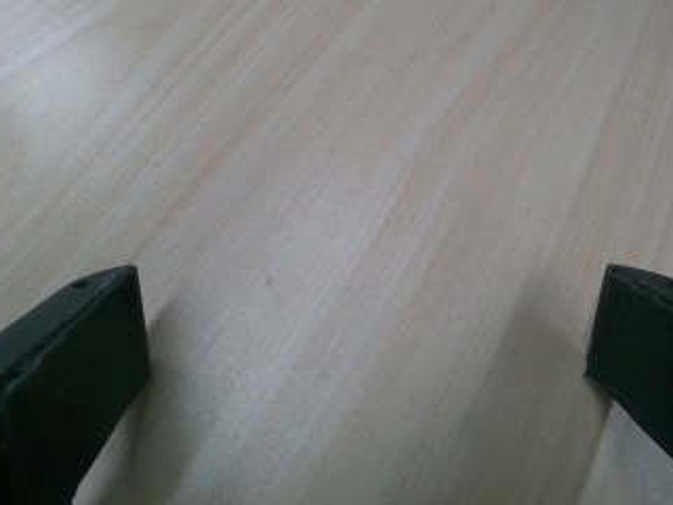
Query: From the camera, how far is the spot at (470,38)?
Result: 5.7 inches
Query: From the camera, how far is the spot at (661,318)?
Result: 2.7 inches
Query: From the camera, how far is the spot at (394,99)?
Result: 5.2 inches
